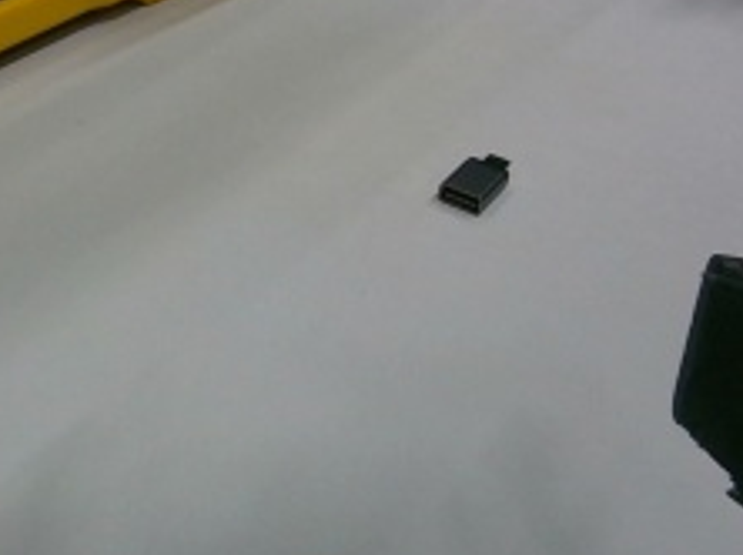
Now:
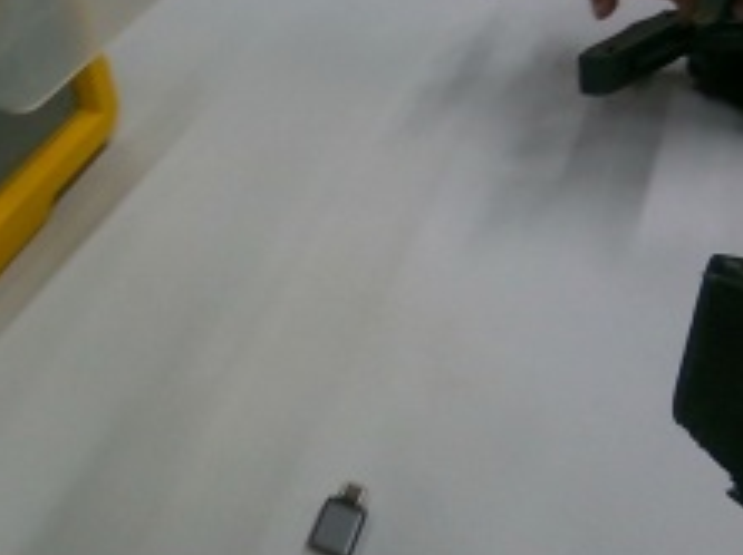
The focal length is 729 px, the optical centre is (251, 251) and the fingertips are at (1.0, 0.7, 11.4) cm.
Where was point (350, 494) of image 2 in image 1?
[492, 159]
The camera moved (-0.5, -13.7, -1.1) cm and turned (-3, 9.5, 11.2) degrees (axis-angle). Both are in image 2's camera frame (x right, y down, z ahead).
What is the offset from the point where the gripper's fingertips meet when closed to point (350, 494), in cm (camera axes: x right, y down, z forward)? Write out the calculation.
Same point in image 1: (492, 159)
Lens distortion: small
With the camera's turn undone = (492, 159) rotated by (3, -9.5, -11.2) degrees = (341, 92)
Disparity in y = 92 - 494 = -402 px
Pixels from centre = 92 - 251 = -159 px
Depth = (focal length * move down - pixels from centre * move ahead) / disparity = (729 * (-13.7) - (-159) * (-1.1)) / (-402) = (-9987.3 - 174.9) / (-402) = -10162.2 / (-402) = 25.3 cm
Right of the camera = (x - centre x) * depth / focal length = (350 - 251) * 25.3 / 729 = 3.4 cm
Down from the camera = (y - centre y) * depth / focal length = (494 - 251) * 25.3 / 729 = 8.4 cm
From the fingertips = (right, down, depth) - fingertips = (3.4, 8.4, 25.3) - (1.0, 0.7, 11.4) = (2.4, 7.7, 13.9) cm
Would the fingertips close on that exact spot? no
